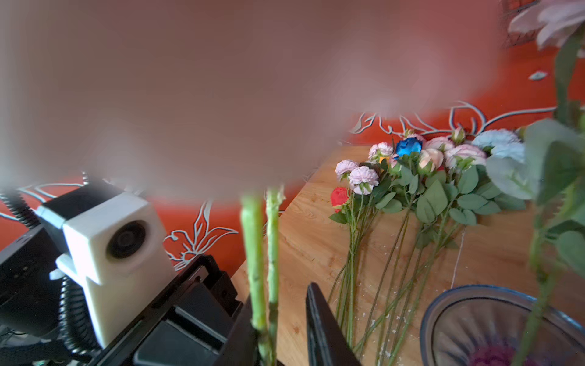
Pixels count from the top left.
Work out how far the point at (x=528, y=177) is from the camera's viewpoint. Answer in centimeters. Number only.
37
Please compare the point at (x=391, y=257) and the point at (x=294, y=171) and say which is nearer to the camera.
point at (x=294, y=171)
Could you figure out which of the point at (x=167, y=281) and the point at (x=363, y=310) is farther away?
point at (x=363, y=310)
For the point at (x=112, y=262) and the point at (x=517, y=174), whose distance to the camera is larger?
point at (x=517, y=174)
